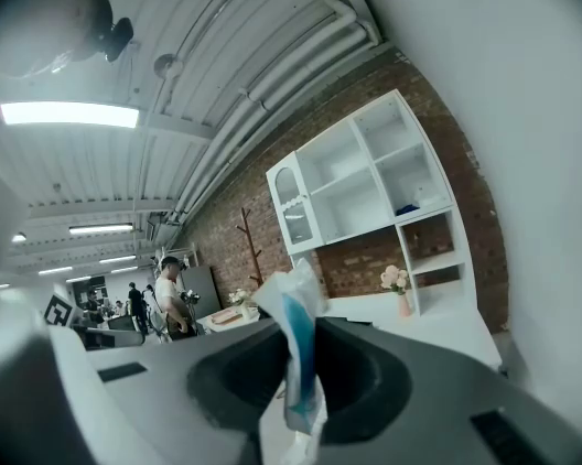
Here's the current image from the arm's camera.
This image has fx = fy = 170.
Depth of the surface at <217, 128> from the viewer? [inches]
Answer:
Approximately 70 inches
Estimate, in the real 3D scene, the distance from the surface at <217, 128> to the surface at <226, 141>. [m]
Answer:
Approximately 0.23 meters
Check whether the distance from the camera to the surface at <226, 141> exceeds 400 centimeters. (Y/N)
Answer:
N
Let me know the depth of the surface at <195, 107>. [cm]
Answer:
Approximately 140 centimeters
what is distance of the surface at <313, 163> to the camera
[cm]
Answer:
Approximately 120 centimeters
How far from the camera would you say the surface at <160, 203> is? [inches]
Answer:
Approximately 111 inches
